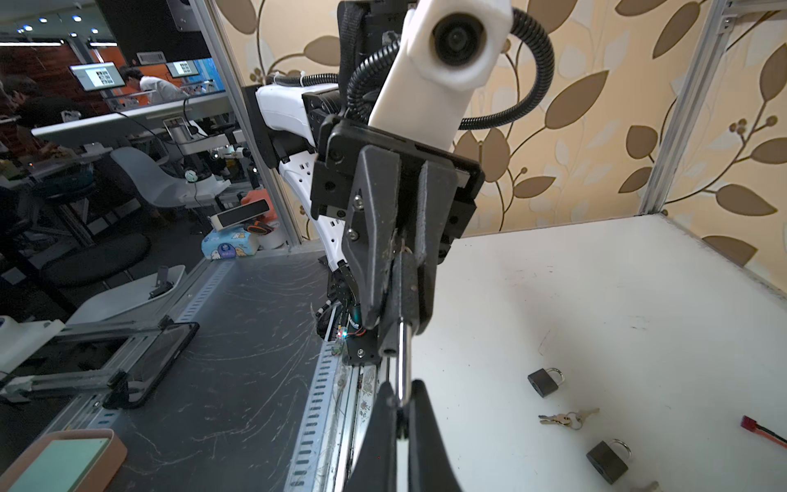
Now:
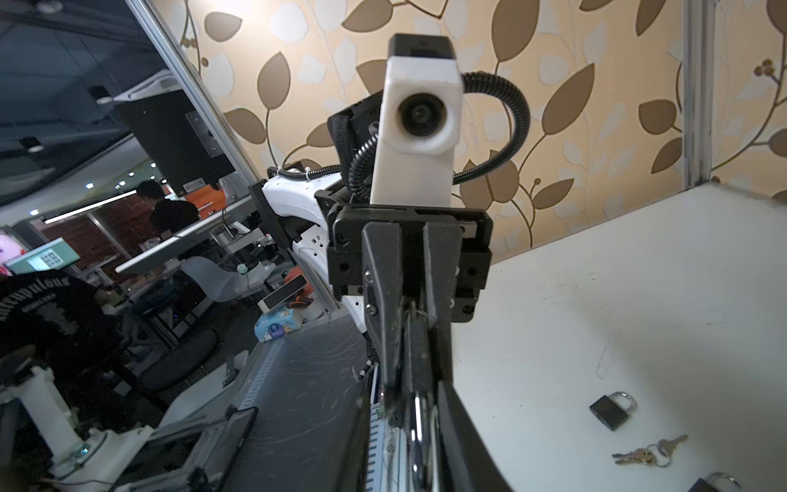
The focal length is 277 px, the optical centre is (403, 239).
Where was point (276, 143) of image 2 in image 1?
[266, 40]
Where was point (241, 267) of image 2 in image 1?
[190, 174]
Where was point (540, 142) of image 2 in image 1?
[538, 133]
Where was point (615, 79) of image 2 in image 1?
[620, 93]
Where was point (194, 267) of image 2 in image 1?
[127, 159]
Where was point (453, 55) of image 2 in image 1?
moved
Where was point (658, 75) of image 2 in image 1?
[654, 103]
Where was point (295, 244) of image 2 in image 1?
[282, 164]
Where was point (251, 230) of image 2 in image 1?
[210, 135]
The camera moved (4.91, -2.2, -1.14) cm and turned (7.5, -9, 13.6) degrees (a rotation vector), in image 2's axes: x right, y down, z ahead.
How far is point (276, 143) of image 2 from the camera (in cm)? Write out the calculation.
Same point in image 1: (266, 40)
Lens distortion: small, but non-square pixels can throw off triangulation
Depth by eye ≈ 69.0 cm
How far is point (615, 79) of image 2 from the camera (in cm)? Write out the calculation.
Same point in image 1: (620, 93)
Lens distortion: small, but non-square pixels can throw off triangulation
Depth by eye ≈ 62.2 cm
